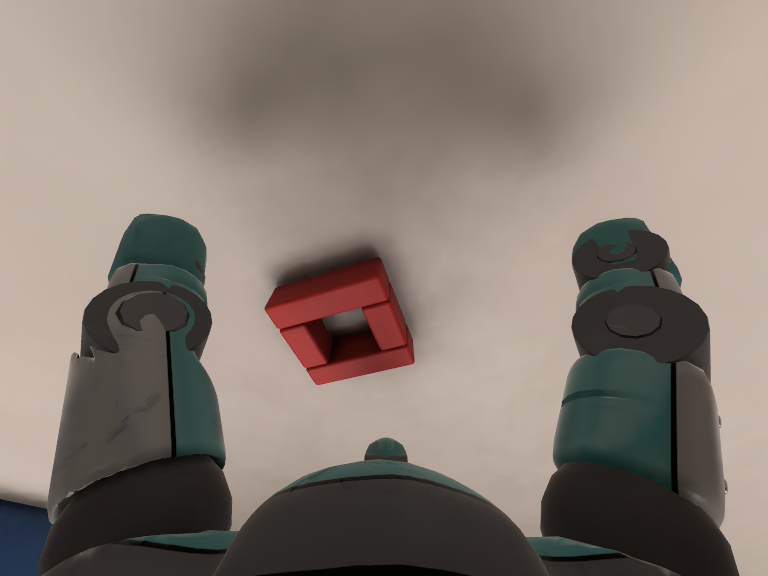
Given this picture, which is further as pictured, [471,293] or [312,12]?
[471,293]

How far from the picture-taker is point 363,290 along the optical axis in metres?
0.144

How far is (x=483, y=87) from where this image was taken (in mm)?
117

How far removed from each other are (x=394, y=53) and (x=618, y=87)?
0.275 ft

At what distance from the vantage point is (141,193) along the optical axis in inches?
5.57

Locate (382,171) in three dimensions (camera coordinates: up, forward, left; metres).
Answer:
(0.050, 0.134, 0.001)

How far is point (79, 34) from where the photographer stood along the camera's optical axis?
0.111 m

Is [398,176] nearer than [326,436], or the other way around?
[398,176]

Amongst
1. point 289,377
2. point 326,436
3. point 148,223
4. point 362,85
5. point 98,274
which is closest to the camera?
point 148,223

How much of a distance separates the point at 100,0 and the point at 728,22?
21.1cm

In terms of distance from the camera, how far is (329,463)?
0.267 m

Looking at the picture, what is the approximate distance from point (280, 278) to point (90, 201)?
9.0 centimetres

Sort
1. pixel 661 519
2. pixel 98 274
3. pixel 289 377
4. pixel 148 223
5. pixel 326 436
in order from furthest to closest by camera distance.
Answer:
pixel 326 436, pixel 289 377, pixel 98 274, pixel 148 223, pixel 661 519

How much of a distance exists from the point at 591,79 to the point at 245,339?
206 millimetres

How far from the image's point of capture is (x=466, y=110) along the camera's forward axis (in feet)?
0.398

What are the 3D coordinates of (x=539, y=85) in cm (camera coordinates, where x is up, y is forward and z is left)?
(7.5, 11.6, -5.8)

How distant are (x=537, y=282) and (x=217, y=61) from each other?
16.9 cm

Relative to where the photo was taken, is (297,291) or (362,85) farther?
(297,291)

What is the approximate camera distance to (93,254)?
0.159 meters

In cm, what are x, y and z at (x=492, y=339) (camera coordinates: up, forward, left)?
(-3.1, 18.6, -6.4)

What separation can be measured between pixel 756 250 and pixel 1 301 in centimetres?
39.7

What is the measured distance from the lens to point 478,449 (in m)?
0.251

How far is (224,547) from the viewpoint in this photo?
4.3 centimetres
